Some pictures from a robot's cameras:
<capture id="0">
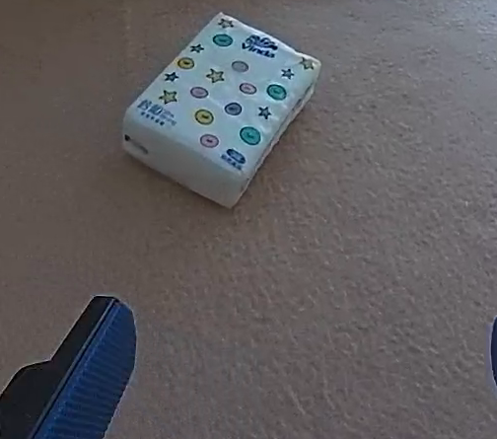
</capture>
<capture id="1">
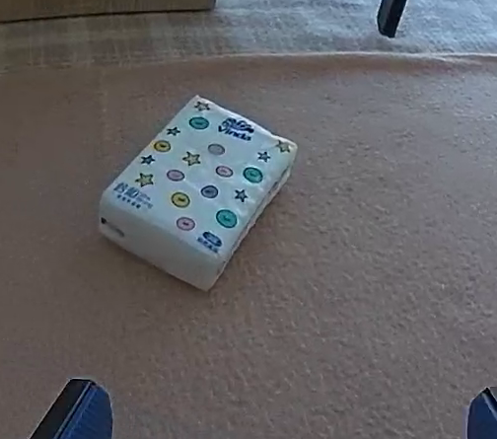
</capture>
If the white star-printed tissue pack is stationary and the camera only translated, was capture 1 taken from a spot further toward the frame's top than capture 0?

yes

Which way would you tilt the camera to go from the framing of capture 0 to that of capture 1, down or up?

up

